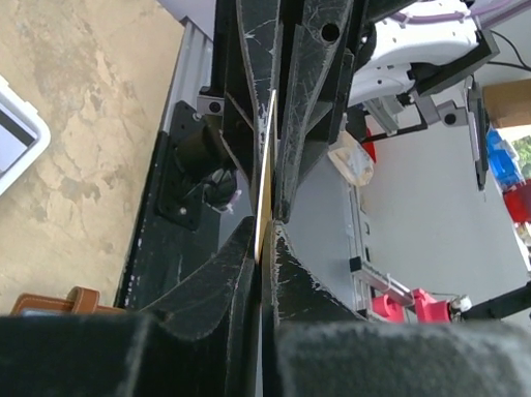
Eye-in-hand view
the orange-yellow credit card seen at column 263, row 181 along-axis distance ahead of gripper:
0.016 m
